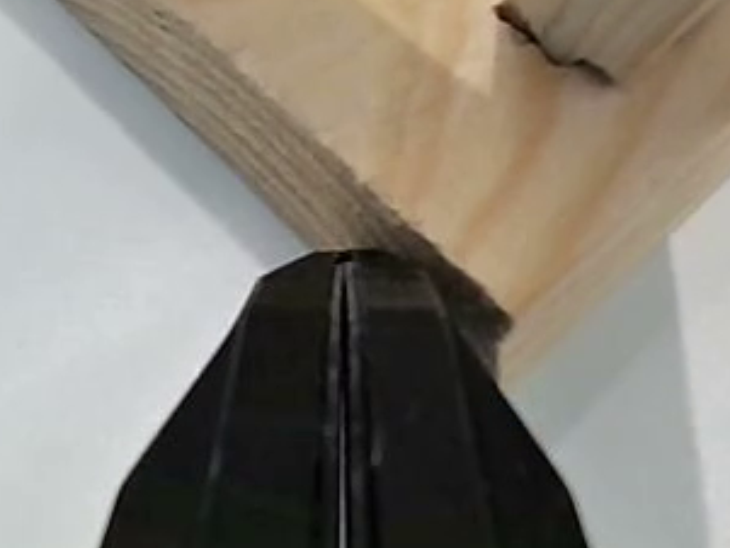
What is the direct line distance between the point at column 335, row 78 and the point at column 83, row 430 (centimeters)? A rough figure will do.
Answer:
6 centimeters.
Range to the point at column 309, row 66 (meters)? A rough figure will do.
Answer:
0.10 meters.
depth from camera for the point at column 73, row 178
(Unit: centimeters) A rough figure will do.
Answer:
13 centimeters.
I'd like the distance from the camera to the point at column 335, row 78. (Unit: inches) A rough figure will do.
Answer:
4 inches.
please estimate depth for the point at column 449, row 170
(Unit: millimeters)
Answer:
93 millimeters.
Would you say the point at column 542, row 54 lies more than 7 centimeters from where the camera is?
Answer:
Yes.
